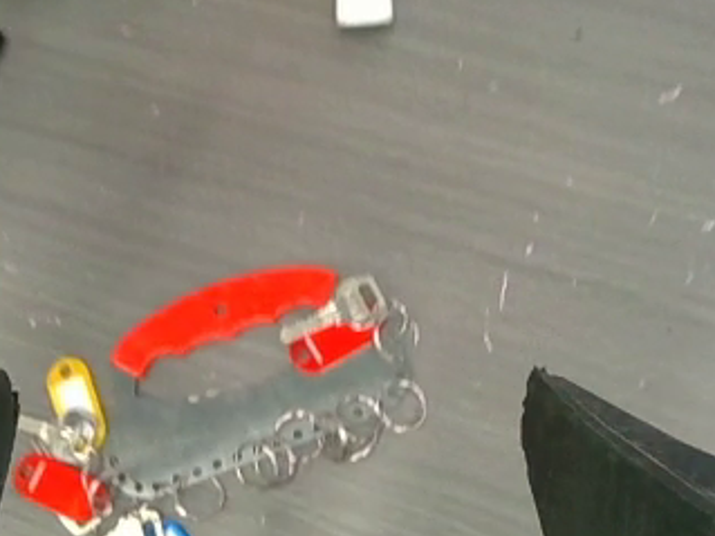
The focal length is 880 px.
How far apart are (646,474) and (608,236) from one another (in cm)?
35.1

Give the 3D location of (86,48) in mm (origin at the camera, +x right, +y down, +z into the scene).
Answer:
(-151, -122, 481)

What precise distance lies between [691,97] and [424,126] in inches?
5.31

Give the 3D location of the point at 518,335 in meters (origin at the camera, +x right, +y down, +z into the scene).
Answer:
(0.075, 0.032, 0.425)

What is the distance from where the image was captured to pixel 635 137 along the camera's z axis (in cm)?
45.7

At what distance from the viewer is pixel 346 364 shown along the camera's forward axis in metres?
0.42

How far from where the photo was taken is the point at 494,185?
1.476 ft

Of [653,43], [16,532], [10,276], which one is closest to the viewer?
[16,532]

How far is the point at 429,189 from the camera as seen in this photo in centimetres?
45.0

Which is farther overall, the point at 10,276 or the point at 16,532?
the point at 10,276

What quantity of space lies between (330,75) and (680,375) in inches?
9.02

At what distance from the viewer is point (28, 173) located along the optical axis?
1.500ft

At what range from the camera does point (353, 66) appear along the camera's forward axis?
0.47 m

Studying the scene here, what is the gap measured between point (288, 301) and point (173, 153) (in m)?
0.10

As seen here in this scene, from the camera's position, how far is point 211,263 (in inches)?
17.28

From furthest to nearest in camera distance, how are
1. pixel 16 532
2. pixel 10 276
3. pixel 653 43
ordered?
pixel 653 43, pixel 10 276, pixel 16 532

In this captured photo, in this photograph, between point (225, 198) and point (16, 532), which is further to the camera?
point (225, 198)

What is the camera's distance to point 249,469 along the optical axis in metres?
0.41

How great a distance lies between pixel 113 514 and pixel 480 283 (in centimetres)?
20.6

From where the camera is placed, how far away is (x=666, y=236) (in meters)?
0.44

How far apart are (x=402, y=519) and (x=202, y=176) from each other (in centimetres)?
19.8

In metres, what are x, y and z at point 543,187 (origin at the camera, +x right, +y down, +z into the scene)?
(0.091, -0.040, 0.449)

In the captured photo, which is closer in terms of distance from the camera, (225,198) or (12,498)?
(12,498)
